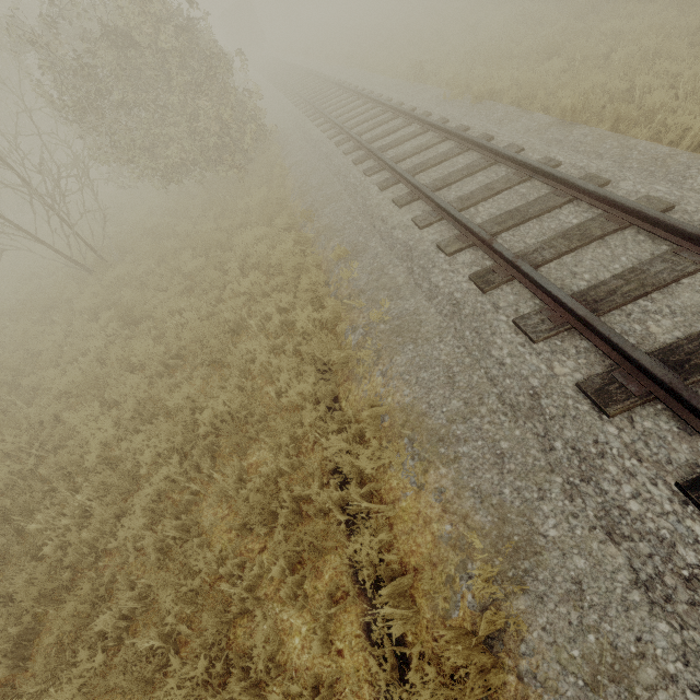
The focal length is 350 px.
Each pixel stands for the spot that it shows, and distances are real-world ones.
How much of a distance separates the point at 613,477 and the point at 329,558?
2691mm

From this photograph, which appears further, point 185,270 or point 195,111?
point 195,111

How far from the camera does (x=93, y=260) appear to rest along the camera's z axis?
1139 centimetres

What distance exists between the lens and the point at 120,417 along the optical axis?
588cm

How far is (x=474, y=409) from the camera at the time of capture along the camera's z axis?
3.57 m

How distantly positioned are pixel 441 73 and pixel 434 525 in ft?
48.5

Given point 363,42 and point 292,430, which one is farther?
point 363,42

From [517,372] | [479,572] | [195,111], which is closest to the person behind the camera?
[479,572]

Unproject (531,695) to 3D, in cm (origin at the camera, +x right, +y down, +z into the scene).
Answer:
(118, 224, 227)

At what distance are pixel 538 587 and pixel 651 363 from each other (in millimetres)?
2003

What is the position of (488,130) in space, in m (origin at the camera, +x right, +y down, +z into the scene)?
(2.96, -4.69, 7.49)

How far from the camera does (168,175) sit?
10812 millimetres

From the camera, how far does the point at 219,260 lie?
8.27 metres

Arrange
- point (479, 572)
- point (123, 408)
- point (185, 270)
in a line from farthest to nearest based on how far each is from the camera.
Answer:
point (185, 270) > point (123, 408) > point (479, 572)

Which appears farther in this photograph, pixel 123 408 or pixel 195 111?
pixel 195 111

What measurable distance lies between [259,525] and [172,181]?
39.2ft

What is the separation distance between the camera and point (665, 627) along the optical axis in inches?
86.5

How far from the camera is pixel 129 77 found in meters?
9.24

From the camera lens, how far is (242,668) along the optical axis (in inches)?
122

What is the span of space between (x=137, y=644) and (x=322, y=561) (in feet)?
6.11

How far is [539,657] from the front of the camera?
7.61 ft

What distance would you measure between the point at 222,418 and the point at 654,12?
50.5 feet

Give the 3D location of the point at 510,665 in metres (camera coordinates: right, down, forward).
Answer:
(1.10, 2.17, 2.41)
